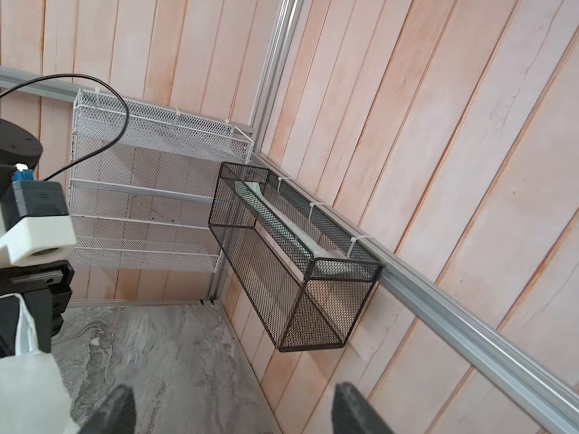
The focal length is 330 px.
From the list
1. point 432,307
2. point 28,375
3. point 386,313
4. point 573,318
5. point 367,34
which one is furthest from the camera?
point 367,34

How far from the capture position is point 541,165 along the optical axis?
0.372 meters

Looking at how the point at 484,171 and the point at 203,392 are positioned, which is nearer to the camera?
the point at 484,171

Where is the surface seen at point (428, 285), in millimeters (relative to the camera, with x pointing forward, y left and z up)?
(418, -159, -76)

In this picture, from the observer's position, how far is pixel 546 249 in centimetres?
36.4

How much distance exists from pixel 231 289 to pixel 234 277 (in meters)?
0.033

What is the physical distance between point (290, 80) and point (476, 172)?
0.431 metres

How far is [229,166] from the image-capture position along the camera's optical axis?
2.043ft

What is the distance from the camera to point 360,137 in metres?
0.555

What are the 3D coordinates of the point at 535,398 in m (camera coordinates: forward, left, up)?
(0.330, -0.214, -0.150)

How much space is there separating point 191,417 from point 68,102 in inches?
23.33

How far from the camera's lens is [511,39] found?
0.399 meters

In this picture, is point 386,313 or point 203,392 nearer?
point 386,313

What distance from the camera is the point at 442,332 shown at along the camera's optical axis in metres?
0.390

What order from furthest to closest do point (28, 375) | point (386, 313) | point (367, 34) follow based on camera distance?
point (367, 34) → point (386, 313) → point (28, 375)

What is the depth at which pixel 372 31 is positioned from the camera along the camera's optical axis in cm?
55.4

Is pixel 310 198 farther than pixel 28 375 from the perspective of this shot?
Yes

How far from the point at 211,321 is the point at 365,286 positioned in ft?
1.556

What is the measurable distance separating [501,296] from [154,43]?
67.1 cm

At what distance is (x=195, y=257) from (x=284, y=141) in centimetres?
31.5

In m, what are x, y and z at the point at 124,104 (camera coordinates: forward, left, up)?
(0.550, 0.300, 0.191)

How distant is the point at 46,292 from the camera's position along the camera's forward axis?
0.224 meters

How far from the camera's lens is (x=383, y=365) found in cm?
48.5
